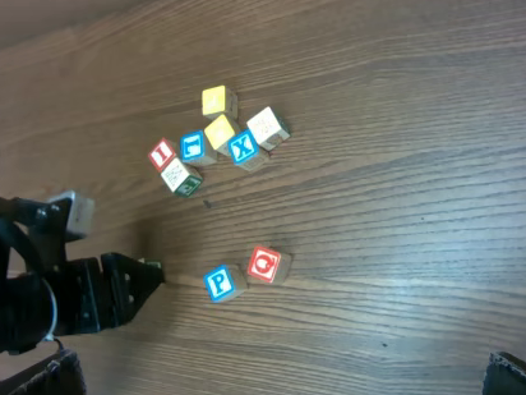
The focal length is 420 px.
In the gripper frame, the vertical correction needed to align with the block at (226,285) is 164 millimeters down.
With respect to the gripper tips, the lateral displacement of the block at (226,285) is 58 millimeters to the left.
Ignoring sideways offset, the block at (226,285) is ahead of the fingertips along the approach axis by 286 millimeters.
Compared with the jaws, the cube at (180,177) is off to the left.
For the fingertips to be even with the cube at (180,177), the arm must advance 374 millimeters.
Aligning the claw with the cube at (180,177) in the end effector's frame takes 116 millimeters to the left and 77 millimeters down.
